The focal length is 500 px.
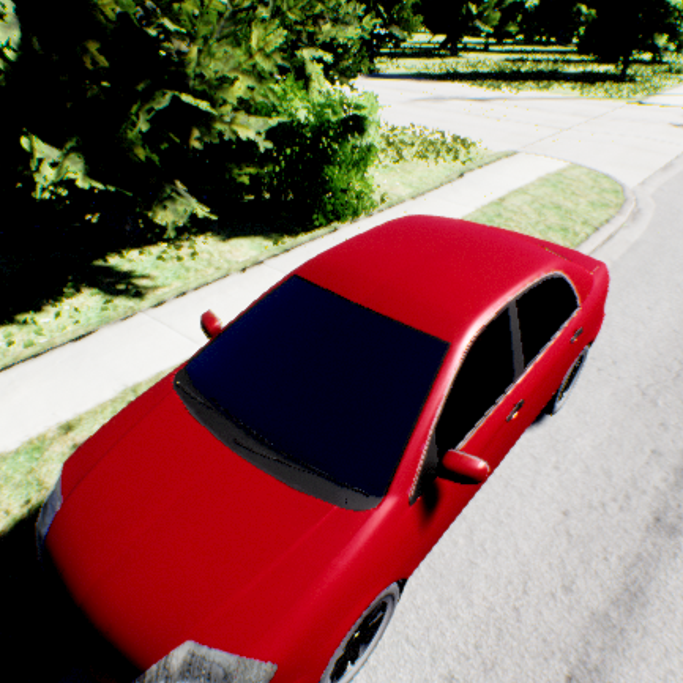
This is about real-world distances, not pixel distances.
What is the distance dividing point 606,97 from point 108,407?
2213cm

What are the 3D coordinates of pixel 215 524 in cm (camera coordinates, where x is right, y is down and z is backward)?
(-61, 88, -238)

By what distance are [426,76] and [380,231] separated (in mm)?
23624

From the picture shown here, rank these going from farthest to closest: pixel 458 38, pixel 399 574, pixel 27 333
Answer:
pixel 458 38, pixel 27 333, pixel 399 574

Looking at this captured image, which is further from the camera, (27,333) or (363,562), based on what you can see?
(27,333)

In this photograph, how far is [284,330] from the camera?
10.4 feet

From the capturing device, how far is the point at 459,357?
2801 mm

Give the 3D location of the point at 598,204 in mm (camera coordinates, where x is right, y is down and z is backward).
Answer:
(4664, -2457, -9226)

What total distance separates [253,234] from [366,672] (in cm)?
661

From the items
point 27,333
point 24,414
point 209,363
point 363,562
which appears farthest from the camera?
point 27,333

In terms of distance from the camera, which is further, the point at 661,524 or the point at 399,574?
the point at 661,524

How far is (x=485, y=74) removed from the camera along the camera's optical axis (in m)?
24.9

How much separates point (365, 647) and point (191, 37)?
18.3 ft

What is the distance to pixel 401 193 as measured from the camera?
32.6 ft

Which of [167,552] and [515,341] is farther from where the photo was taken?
[515,341]

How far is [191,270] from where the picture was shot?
7.02 m

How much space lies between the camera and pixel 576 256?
4.73 meters

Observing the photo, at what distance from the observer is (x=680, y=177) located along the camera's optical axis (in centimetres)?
1103

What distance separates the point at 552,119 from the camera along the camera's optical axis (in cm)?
1632

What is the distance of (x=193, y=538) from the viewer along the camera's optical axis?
7.69ft

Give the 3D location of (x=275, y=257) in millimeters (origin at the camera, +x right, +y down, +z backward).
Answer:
(-920, -1141, -7155)

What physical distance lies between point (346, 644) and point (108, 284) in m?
5.64

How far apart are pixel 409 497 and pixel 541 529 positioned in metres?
1.65
